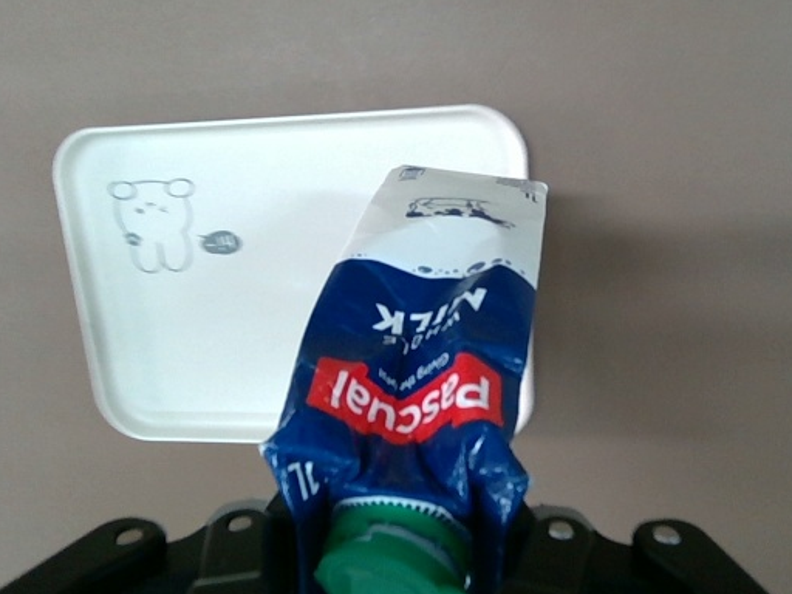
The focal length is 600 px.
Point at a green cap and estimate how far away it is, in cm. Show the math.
Position in the image: (395, 563)
Endpoints: (319, 566), (466, 566)
Apparent span = 466 - 319 = 147 px
Real span ≈ 2.9 cm
Depth = focal length · real span / apparent span = 600 · 2.9 / 147 = 11.8 cm
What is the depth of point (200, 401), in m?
0.435
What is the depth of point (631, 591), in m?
0.098
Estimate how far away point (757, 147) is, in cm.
35.1
